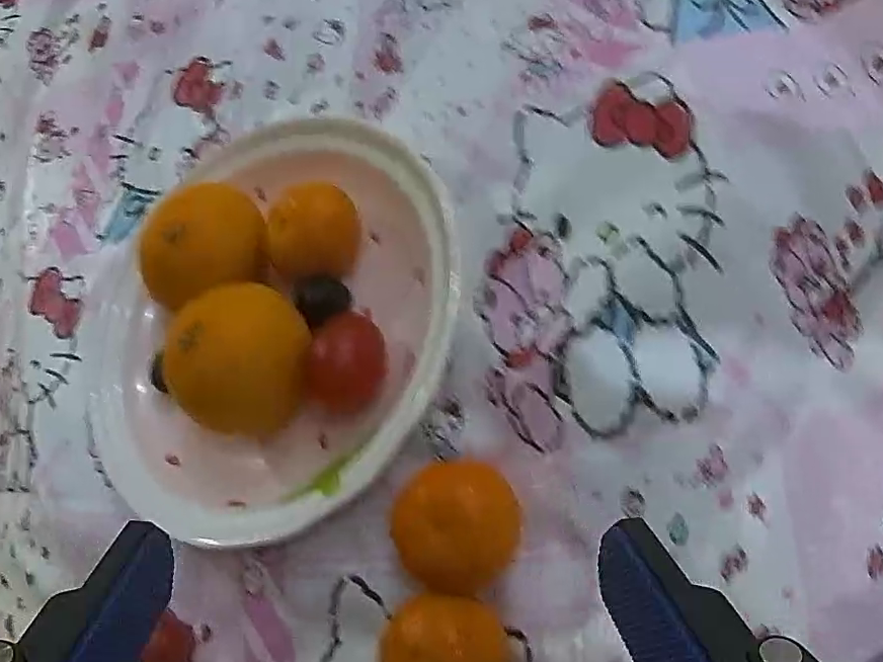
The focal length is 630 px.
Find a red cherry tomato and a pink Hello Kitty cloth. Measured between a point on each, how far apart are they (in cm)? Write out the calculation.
Red cherry tomato: pixel (345, 366), depth ~ 22.7 cm
Pink Hello Kitty cloth: pixel (795, 37), depth ~ 17.9 cm
Offset in the image plane ~ 21.4 cm
Depth offset = 22.7 - 17.9 = 4.8 cm
Distance = sqrt(offset in the image plane**2 + depth offset**2) = sqrt(21.4**2 + 4.8**2) = 21.9 cm
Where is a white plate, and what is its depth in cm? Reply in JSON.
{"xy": [210, 490], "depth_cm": 25.9}
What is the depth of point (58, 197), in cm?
36.1
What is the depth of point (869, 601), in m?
0.129
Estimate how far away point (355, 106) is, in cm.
28.6
